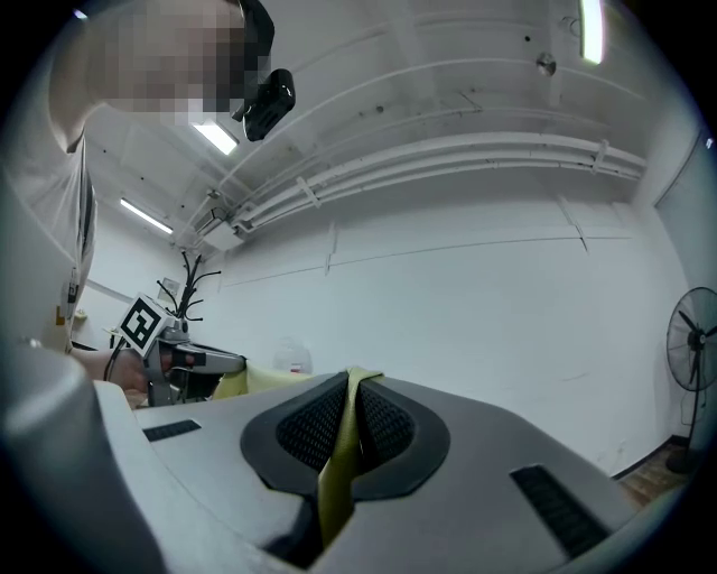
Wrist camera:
[request] Which one is closer to the lens, point <328, 213> or point <286, 349>, in this image?
[reply] point <286, 349>
[request] Which one is closer to the lens, point <258, 345> or point <456, 336>, in this image?
[reply] point <456, 336>
[request] Please tell me the depth of point <459, 255> as seen from the camera.
[reply] 120cm
[request] In the actual world, point <426, 166> is how far from point <286, 349>?
[reply] 189cm
